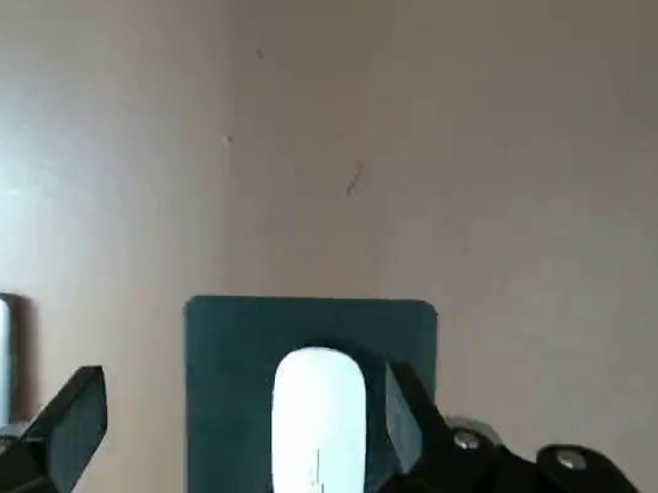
Query: How far is the white mouse beyond where the jaws currently end, along the gripper axis?
Result: 12.1 cm
Query: How much should the claw move across and up or down to aim at the white mouse?
Result: 3.4 cm right, then 6.9 cm down
